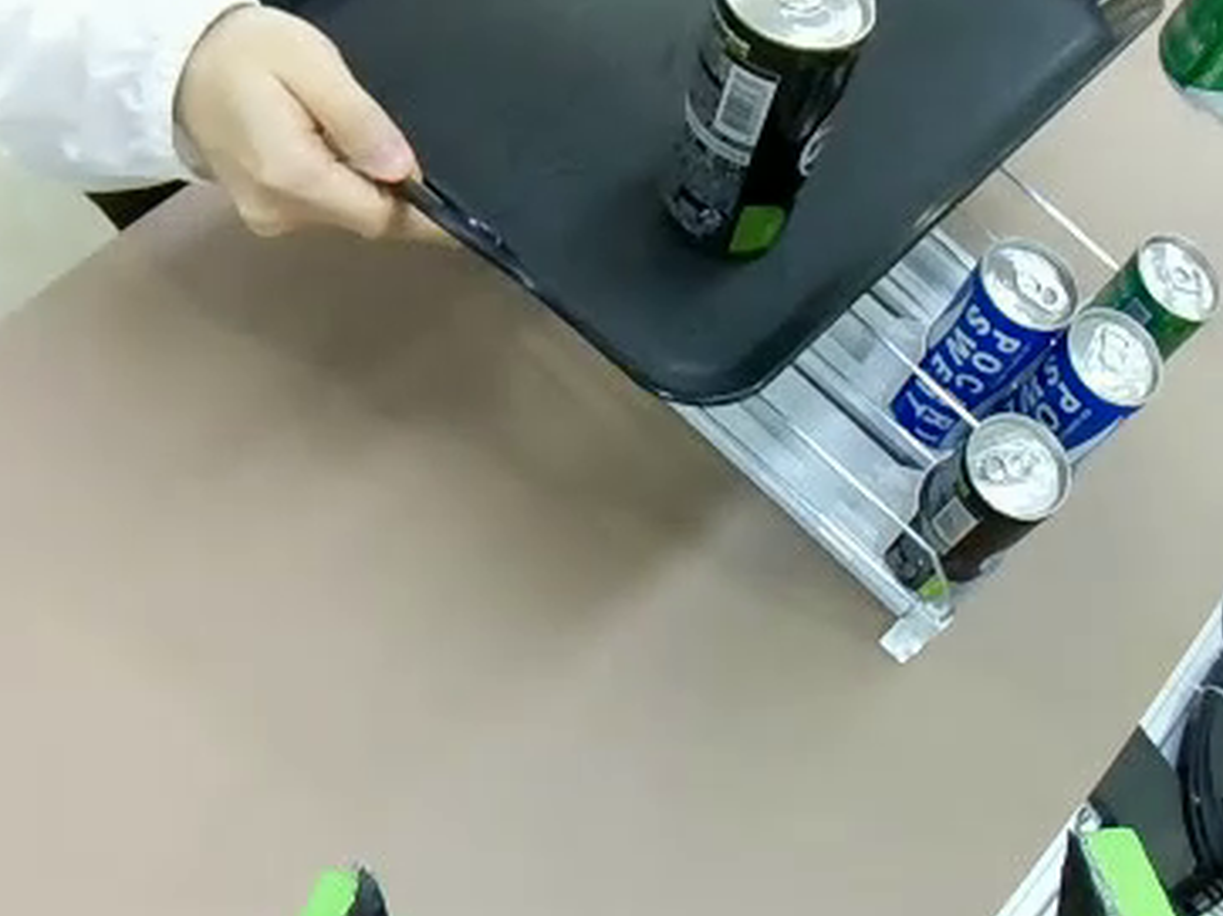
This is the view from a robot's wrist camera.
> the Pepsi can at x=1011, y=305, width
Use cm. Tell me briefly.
Width-wise, the Pepsi can at x=1011, y=305 comes in at 4.6 centimetres.
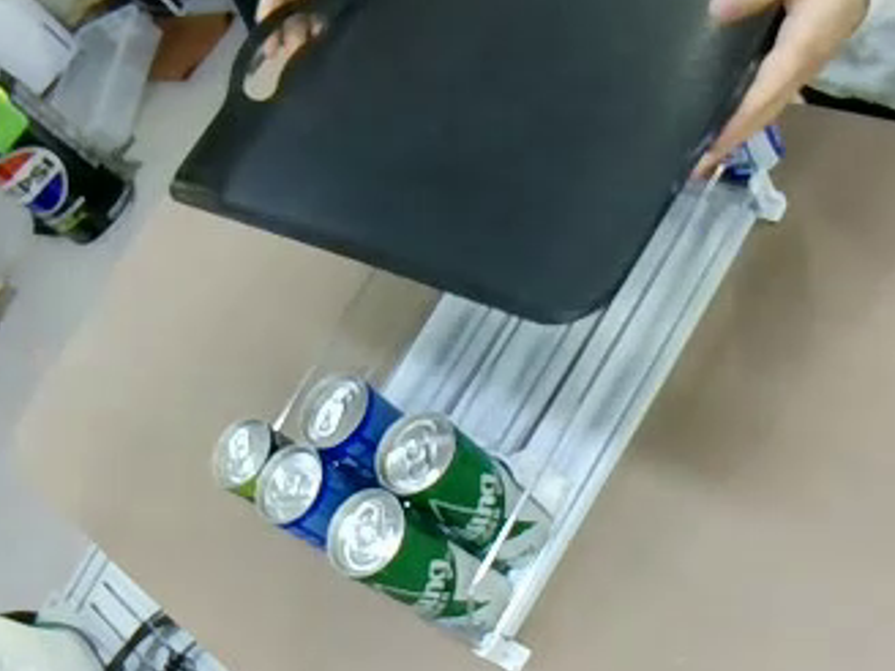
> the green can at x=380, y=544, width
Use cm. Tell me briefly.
Width-wise, the green can at x=380, y=544 comes in at 4.7 centimetres.
